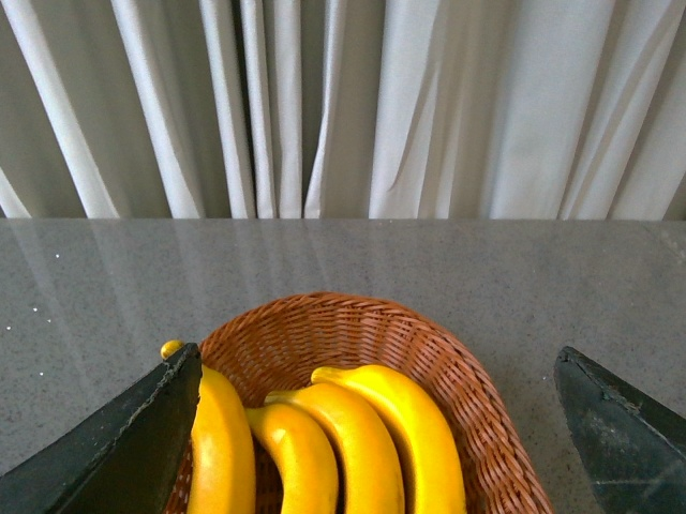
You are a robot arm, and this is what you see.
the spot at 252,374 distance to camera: 14.6 inches
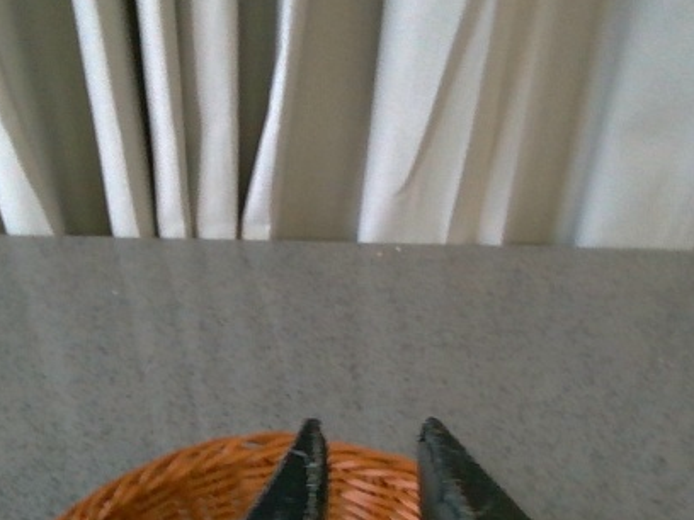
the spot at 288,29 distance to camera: 18.3 inches
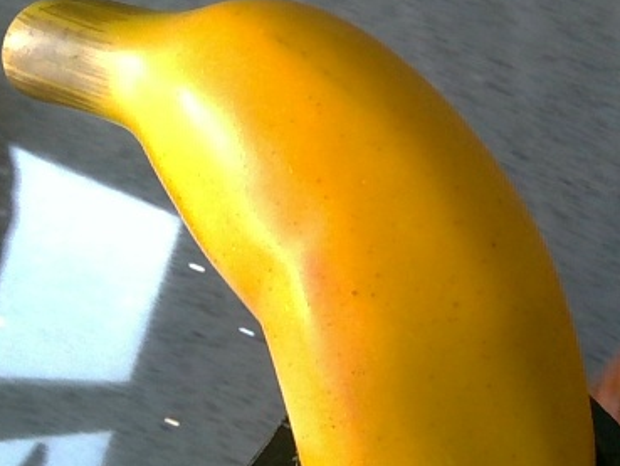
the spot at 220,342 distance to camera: 11.5 inches
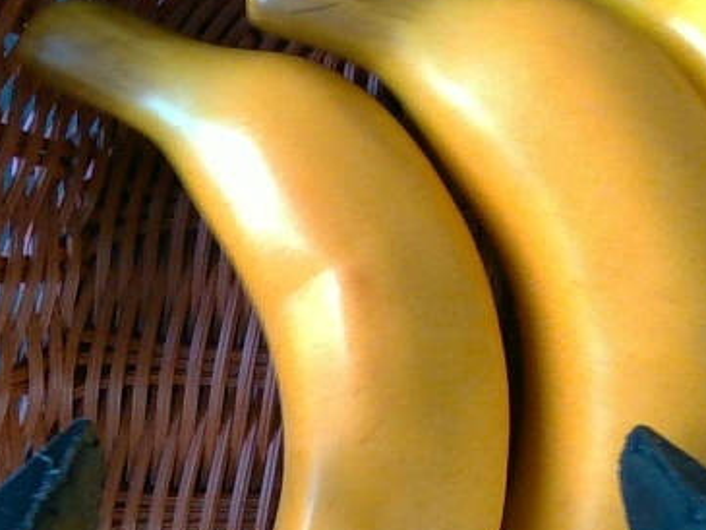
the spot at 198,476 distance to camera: 6.2 inches
